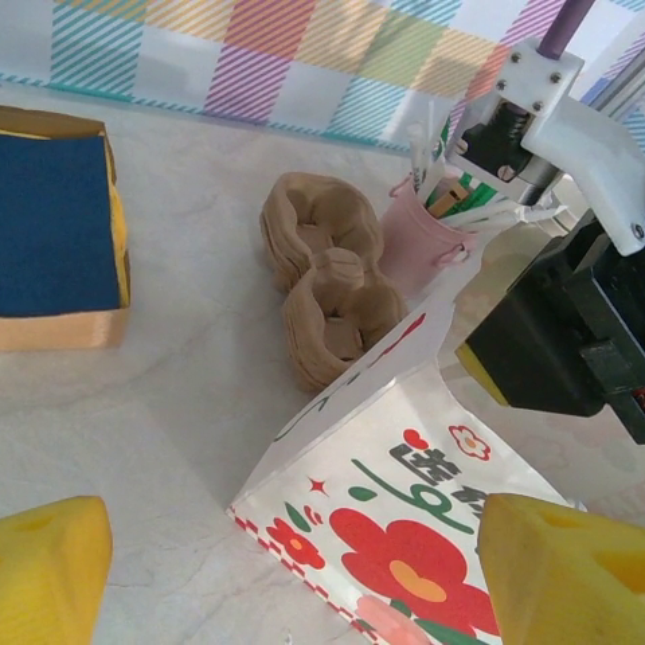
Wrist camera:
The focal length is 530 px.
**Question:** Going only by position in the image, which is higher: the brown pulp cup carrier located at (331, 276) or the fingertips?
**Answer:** The brown pulp cup carrier located at (331, 276)

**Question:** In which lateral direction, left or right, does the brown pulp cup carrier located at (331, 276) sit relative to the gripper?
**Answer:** Right

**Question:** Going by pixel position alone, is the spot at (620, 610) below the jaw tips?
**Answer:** Yes

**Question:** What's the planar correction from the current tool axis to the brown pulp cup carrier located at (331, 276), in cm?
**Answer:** Right: 3.6 centimetres, then down: 9.0 centimetres

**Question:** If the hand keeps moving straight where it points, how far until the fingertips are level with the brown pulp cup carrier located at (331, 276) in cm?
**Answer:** 35.9 centimetres

